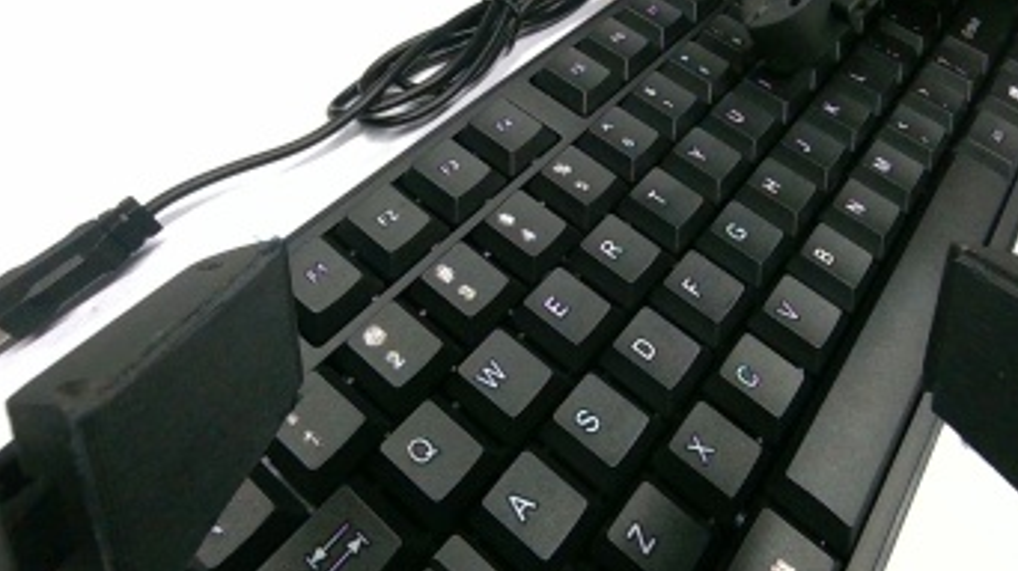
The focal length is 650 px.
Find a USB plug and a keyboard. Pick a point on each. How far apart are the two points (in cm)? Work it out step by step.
USB plug: at (31, 295), depth ~ 13.1 cm
Keyboard: at (617, 286), depth ~ 13.7 cm
Difference in the image plane ~ 12.0 cm
Depth difference = 13.7 - 13.1 = 0.6 cm
Total distance = sqrt(difference in the image plane**2 + depth difference**2) = sqrt(12.0**2 + 0.6**2) = 12.0 cm
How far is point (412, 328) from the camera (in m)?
0.124
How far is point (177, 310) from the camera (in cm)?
6.6
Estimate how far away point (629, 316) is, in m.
0.137
